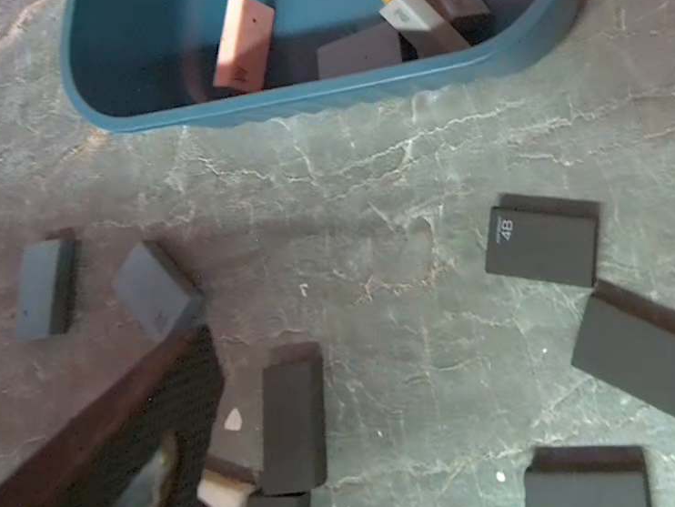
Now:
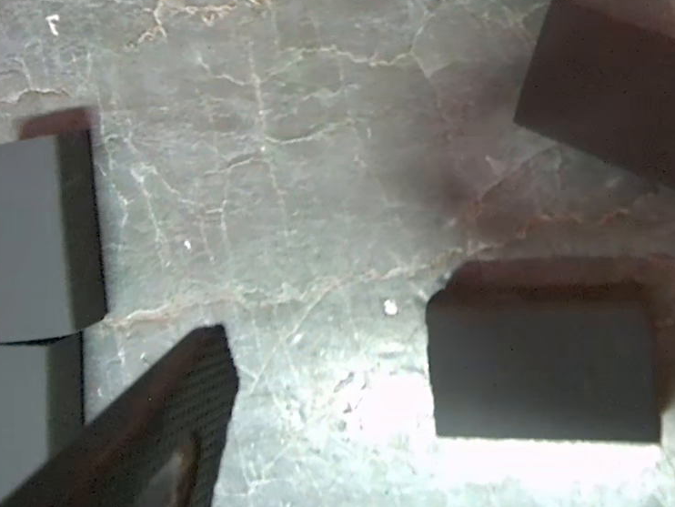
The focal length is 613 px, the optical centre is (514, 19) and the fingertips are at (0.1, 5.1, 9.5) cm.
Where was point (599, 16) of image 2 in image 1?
[613, 304]
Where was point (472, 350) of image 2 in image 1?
[549, 503]
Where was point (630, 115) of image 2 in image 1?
[631, 362]
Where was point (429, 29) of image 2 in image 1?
[523, 305]
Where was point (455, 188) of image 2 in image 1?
[538, 402]
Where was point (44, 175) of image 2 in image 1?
[302, 385]
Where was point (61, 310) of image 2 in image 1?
[307, 474]
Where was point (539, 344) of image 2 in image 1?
[586, 499]
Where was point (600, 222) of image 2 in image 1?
[618, 425]
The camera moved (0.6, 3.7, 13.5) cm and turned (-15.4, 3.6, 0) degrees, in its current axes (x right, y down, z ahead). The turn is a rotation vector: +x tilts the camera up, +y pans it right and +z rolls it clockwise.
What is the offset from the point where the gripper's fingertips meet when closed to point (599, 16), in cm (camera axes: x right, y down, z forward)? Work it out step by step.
Same point in image 1: (613, 304)
Lens distortion: small, but non-square pixels can throw off triangulation
Estimated depth ≈ 11.8 cm
Right of the camera = (x − centre x) × depth / focal length = (599 − 514) × 11.8 / 613 = 1.6 cm
Down from the camera = (y − centre y) × depth / focal length = (16 − 19) × 11.8 / 613 = -0.1 cm
From the fingertips = (right, down, depth) − fingertips = (1.6, -0.1, 11.8) − (0.1, 5.1, 9.5) = (1.5, -5.2, 2.3) cm
Between the fingers? no
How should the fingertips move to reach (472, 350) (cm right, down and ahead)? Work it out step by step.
Same point in image 1: (549, 503)
Lens distortion: small, but non-square pixels can throw off triangulation
Estimated depth ≈ 12.0 cm
Right of the camera ≈ -0.8 cm
Down from the camera ≈ 6.1 cm
From the fingertips = (right, down, depth) − fingertips = (-0.8, 6.1, 12.0) − (0.1, 5.1, 9.5) = (-0.9, 1.0, 2.5) cm
Between the fingers? no
